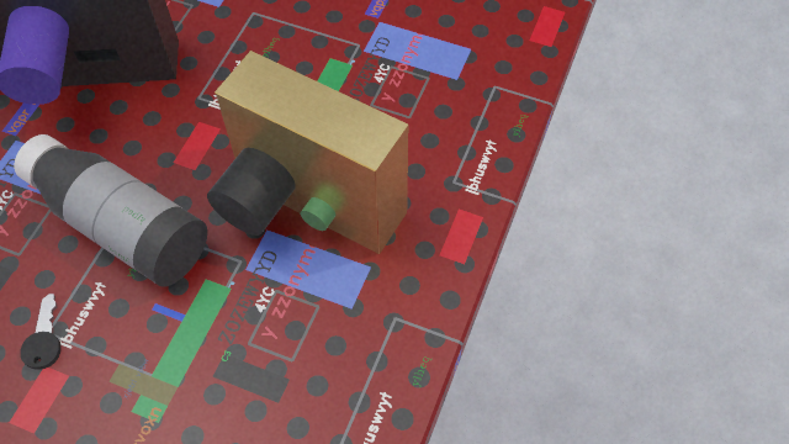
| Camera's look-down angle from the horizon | 60° |
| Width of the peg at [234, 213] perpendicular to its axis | 1.5 in |
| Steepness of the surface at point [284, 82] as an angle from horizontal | 0° |
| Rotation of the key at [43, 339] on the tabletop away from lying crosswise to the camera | 80° |
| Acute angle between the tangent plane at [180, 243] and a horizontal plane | 90° |
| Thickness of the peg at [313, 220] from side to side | 0.7 in |
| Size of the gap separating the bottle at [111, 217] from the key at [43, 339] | 1.4 in |
